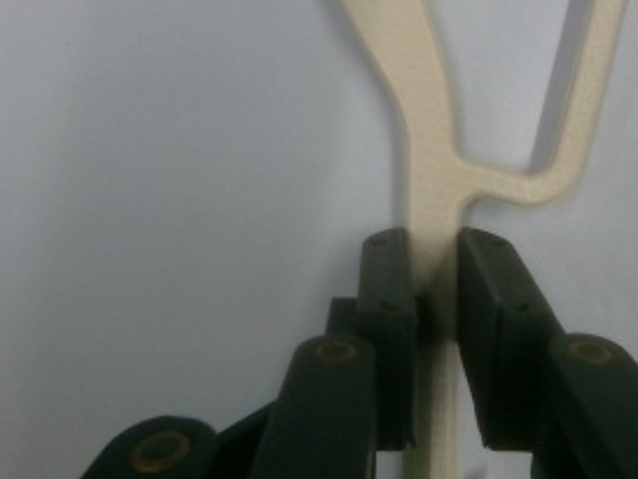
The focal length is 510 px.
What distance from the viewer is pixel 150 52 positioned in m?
0.093

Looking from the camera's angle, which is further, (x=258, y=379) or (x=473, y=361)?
(x=258, y=379)

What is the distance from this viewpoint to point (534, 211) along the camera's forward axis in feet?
0.292

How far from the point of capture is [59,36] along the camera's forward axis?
106 mm

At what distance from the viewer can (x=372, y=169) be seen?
0.091 m

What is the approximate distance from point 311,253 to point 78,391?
0.050 m

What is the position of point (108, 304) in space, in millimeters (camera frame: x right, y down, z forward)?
(-38, 12, 98)

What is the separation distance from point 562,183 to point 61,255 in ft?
0.300

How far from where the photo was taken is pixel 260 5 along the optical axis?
9.0cm

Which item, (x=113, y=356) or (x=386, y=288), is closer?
(x=386, y=288)

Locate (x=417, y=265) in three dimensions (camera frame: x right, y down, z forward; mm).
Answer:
(18, 5, 91)

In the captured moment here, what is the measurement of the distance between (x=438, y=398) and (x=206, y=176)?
0.193 ft

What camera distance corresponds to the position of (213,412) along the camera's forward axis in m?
0.098

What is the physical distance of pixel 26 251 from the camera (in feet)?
0.378

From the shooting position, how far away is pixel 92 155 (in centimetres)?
9.5

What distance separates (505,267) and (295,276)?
0.123 ft

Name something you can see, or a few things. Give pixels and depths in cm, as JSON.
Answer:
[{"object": "cream bar", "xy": [393, 50], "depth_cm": 8.8}]
